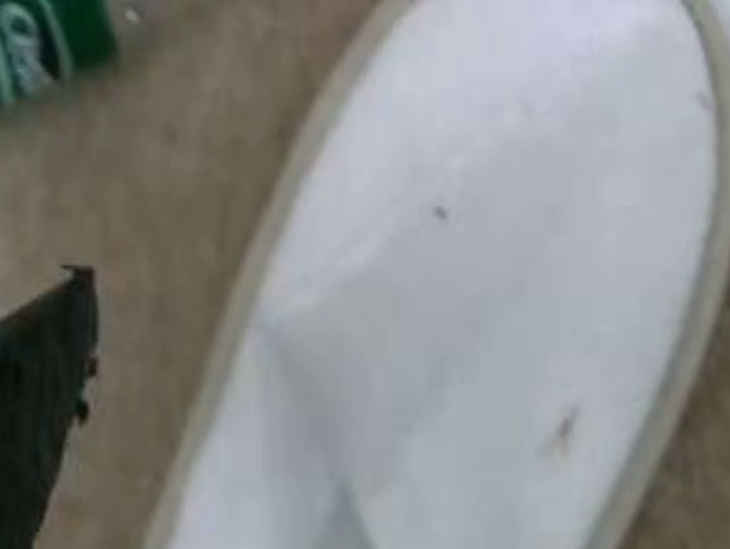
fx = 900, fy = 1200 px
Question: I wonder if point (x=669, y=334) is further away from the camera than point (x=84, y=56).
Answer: no

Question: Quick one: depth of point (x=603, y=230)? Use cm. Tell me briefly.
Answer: Point (x=603, y=230) sits about 19.2 centimeters away.

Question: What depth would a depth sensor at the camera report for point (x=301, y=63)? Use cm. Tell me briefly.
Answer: Depth: 24.1 centimeters.

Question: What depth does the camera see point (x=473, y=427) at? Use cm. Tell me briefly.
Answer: About 18.5 centimeters from the camera.

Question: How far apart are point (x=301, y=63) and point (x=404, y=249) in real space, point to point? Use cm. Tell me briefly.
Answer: ~6.8 centimeters

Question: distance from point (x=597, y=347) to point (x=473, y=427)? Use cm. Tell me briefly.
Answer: About 3.0 centimeters, straight-line.

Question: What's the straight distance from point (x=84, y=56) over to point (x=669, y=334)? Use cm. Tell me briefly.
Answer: Around 16.3 centimeters.

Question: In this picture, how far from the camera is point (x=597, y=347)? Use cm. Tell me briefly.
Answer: I'd say 18.7 centimeters.

